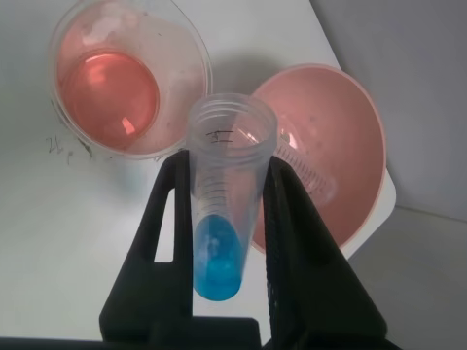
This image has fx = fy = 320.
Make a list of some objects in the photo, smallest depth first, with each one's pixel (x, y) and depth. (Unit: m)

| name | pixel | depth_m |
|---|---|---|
| clear plastic cup | [126, 76] | 0.248 |
| pink bowl | [329, 119] | 0.282 |

